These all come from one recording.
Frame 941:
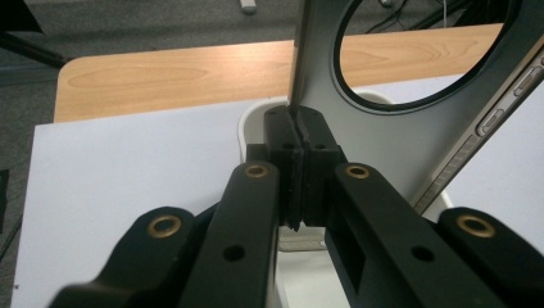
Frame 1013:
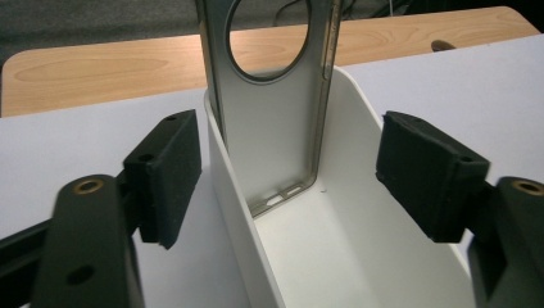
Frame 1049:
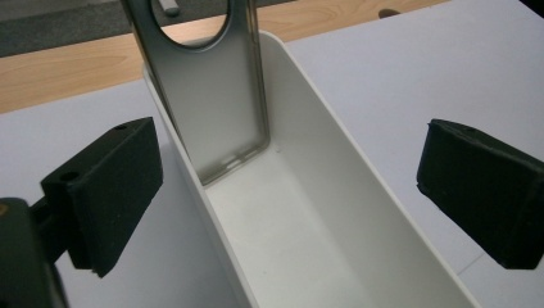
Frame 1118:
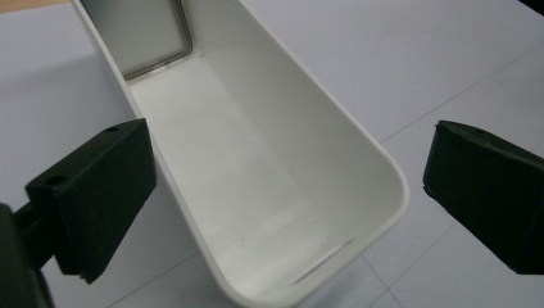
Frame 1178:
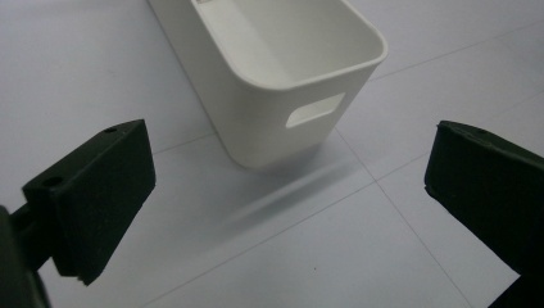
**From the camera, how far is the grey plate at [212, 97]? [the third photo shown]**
About 20.7 cm.

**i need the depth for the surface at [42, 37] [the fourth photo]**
Around 26.2 cm.

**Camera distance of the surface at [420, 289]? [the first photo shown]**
Depth: 4.6 cm.

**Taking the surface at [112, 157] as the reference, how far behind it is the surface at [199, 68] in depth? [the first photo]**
8.3 cm farther.

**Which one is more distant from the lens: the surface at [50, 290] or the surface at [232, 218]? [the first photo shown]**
I think the surface at [50, 290].

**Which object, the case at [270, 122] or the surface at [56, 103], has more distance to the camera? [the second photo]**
It would be the surface at [56, 103].

